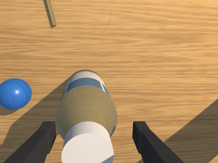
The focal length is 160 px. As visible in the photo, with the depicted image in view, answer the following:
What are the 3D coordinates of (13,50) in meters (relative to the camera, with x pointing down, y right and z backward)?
(-0.041, -0.126, -0.195)

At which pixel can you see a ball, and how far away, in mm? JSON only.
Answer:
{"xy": [13, 94], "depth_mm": 173}

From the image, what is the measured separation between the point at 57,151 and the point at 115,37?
0.19 meters

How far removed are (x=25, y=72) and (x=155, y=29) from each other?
0.18m

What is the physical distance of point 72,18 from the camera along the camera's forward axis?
19.8 centimetres

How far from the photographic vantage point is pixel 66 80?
21.7 centimetres

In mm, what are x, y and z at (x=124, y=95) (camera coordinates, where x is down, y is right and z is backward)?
(21, 22, -236)

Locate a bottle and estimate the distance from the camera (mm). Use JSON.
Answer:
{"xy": [87, 133], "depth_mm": 87}

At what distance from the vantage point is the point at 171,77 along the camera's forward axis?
0.786ft

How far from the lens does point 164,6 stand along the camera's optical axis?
212mm

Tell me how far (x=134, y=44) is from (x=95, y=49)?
54 millimetres

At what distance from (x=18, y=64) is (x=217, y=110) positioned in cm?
30.9

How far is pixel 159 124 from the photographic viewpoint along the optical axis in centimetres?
25.7

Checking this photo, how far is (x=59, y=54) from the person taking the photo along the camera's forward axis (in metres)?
0.21

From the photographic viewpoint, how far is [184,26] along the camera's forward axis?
0.22 metres

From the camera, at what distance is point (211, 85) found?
0.25m
